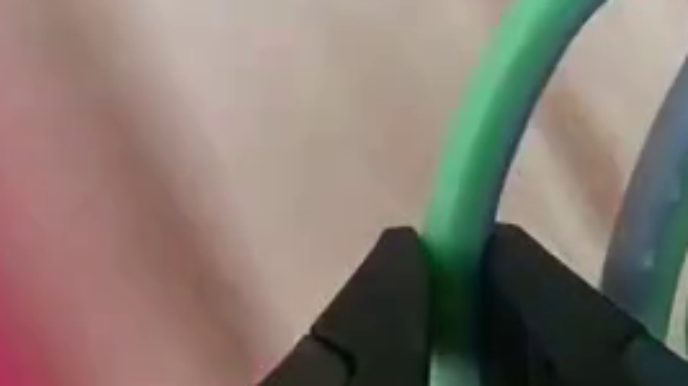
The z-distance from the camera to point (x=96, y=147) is 0.23 m.
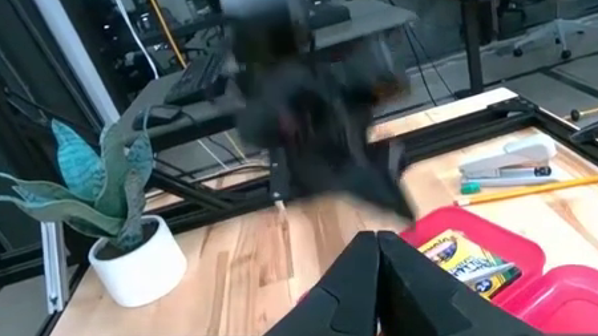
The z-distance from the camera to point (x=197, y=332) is 0.48 m.
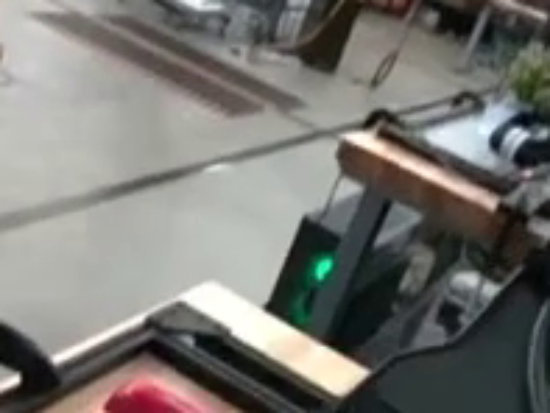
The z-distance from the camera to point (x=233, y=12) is 6.02 m.
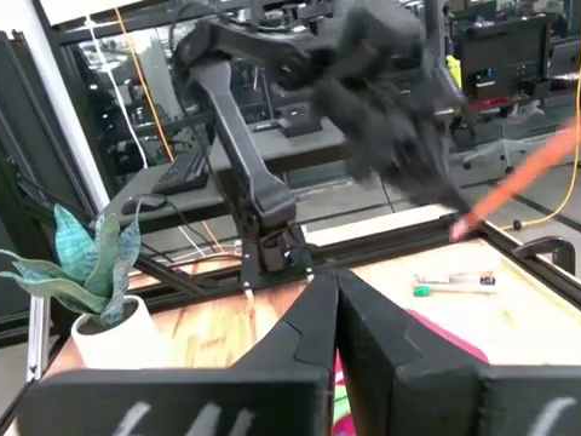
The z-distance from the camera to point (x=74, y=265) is 0.54 m.
